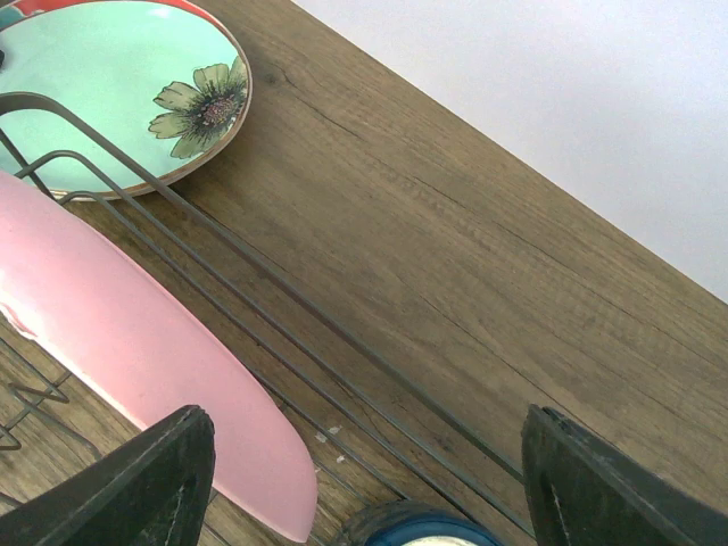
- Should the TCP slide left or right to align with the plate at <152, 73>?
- Left, as far as I can tell.
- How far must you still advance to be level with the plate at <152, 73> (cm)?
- Something like 32.3 centimetres.
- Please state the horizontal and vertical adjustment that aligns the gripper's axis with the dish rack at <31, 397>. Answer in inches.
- Move 7.9 inches to the left and 4.2 inches down.
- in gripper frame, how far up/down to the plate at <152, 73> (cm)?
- The up/down offset of the plate at <152, 73> from the tool axis, in gripper coordinates, is 6.7 centimetres up.
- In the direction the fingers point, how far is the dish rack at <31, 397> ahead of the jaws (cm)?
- 13.2 centimetres.
